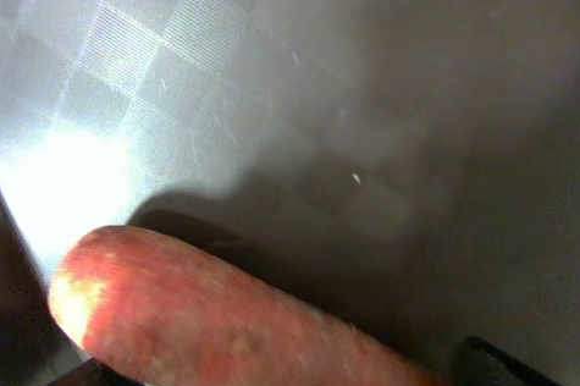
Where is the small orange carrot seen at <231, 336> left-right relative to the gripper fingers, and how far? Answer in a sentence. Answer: That's 1.1 cm to the left.
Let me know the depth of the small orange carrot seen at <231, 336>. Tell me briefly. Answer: Roughly 7.4 cm from the viewpoint.
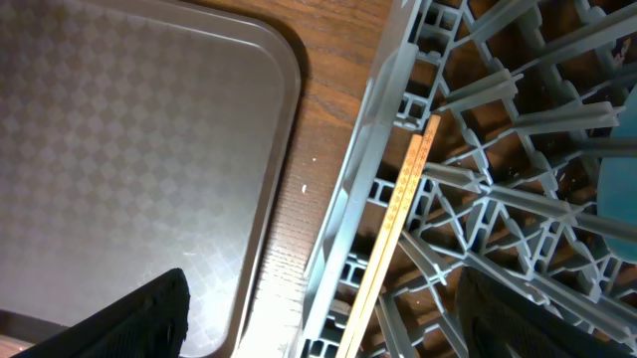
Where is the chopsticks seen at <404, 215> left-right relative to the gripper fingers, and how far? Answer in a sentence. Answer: That's 6.4 cm to the right.
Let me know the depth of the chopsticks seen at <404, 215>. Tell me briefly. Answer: Roughly 23.7 cm from the viewpoint.
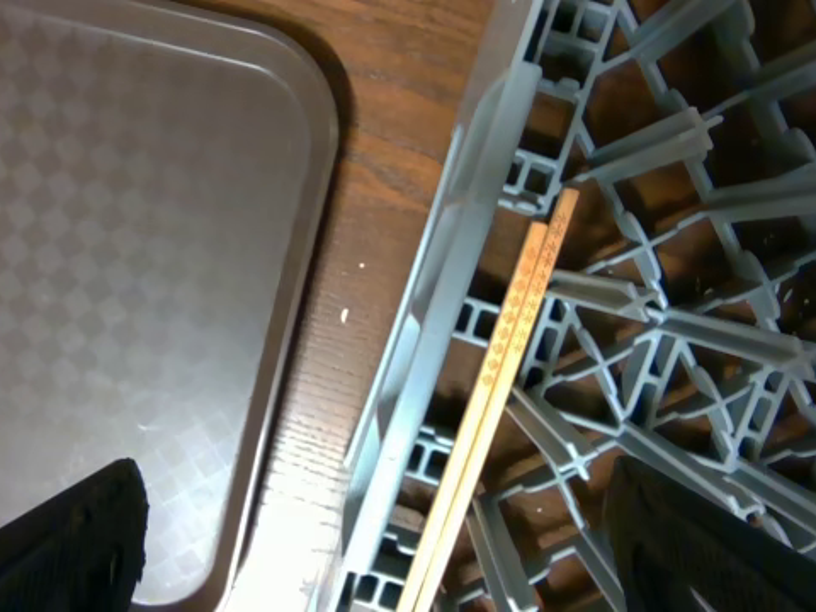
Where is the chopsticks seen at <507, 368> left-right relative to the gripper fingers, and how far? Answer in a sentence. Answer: That's 6.1 cm to the right.
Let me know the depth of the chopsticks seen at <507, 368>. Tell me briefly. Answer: Roughly 23.7 cm from the viewpoint.
